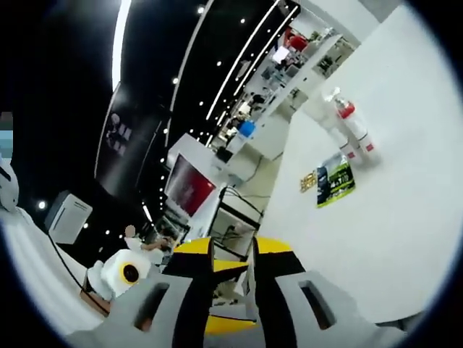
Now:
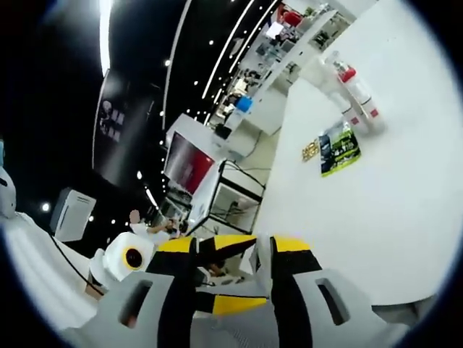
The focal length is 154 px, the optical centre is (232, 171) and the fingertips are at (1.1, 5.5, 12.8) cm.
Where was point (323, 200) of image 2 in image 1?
[317, 230]
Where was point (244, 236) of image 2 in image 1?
[239, 262]
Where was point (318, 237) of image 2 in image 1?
[310, 264]
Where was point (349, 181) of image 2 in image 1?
[342, 212]
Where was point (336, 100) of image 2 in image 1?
[334, 135]
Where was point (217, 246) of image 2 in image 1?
[215, 269]
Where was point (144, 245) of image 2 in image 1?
[141, 262]
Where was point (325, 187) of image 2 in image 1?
[319, 218]
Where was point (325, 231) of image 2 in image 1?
[317, 259]
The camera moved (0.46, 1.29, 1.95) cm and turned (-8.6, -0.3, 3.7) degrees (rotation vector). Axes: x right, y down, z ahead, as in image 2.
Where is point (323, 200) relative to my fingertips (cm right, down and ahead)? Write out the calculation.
Same point in image 1: (317, 230)
Lens distortion: too large to triangulate
Estimated depth ≈ 28.2 cm
Right of the camera ≈ 19.4 cm
Down from the camera ≈ 6.2 cm
Offset = (right, down, depth) − fingertips = (19.4, 6.2, 28.2) − (1.1, 5.5, 12.8) = (18.3, 0.7, 15.4) cm
If I closed now, would that point be between the fingertips? no
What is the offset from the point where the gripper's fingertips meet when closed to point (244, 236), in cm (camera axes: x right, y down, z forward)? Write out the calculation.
Same point in image 1: (239, 262)
Lens distortion: too large to triangulate
Estimated depth ≈ 14.9 cm
Right of the camera ≈ 1.2 cm
Down from the camera ≈ 6.8 cm
Offset = (right, down, depth) − fingertips = (1.2, 6.8, 14.9) − (1.1, 5.5, 12.8) = (0.1, 1.3, 2.1) cm
If I closed now, would that point be between the fingertips? no
